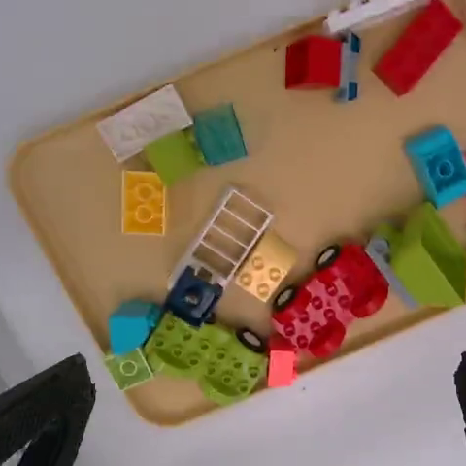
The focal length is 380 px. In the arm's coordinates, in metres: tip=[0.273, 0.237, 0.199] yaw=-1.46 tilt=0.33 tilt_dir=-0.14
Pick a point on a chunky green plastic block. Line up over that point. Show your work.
Chunky green plastic block: pixel (428, 259)
Going straight down, the gripper lands at: (253, 242)
Offset right in the image ≈ 0.124 m
Offset up in the image ≈ -0.007 m
Image right, in the arm's axes = (cos(yaw), sin(yaw)) = (cos(-1.46), sin(-1.46)) = (0.111, -0.994)
Image up, in the arm's axes = (-sin(yaw), cos(yaw)) = (0.994, 0.111)
Move = offset right * image right + offset up * image up = 0.124 * (0.111, -0.994) + (-0.007) * (0.994, 0.111) = (0.007, -0.124) m
New position = tip + move = (0.273, 0.237) + (0.007, -0.124) = (0.280, 0.113) m
Length of the move = sqrt(0.007^2 + (-0.124)^2) = 0.124 m
Lined up before the move (within 0.02 m)? 0.124 >= 0.02, so no
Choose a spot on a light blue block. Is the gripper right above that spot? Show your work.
Light blue block: pixel (433, 150)
Going straight down, the gripper lands at: (253, 242)
Offset right in the image ≈ 0.144 m
Offset up in the image ≈ 0.074 m
Image right, in the arm's axes = (cos(yaw), sin(yaw)) = (cos(-1.46), sin(-1.46)) = (0.111, -0.994)
Image up, in the arm's axes = (-sin(yaw), cos(yaw)) = (0.994, 0.111)
Move = offset right * image right + offset up * image up = 0.144 * (0.111, -0.994) + 0.074 * (0.994, 0.111) = (0.090, -0.135) m
New position = tip + move = (0.273, 0.237) + (0.090, -0.135) = (0.363, 0.102) m
Length of the move = sqrt(0.090^2 + (-0.135)^2) = 0.162 m
Lined up (within 0.02 m)? 0.162 >= 0.02, so no
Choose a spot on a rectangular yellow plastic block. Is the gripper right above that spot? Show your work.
Rectangular yellow plastic block: pixel (144, 189)
Going straight down, the gripper lands at: (253, 242)
Offset right in the image ≈ -0.084 m
Offset up in the image ≈ 0.044 m
Image right, in the arm's axes = (cos(yaw), sin(yaw)) = (cos(-1.46), sin(-1.46)) = (0.111, -0.994)
Image up, in the arm's axes = (-sin(yaw), cos(yaw)) = (0.994, 0.111)
Move = offset right * image right + offset up * image up = -0.084 * (0.111, -0.994) + 0.044 * (0.994, 0.111) = (0.034, 0.088) m
New position = tip + move = (0.273, 0.237) + (0.034, 0.088) = (0.307, 0.325) m
Length of the move = sqrt(0.034^2 + 0.088^2) = 0.094 m
Lined up (within 0.02 m)? 0.094 >= 0.02, so no
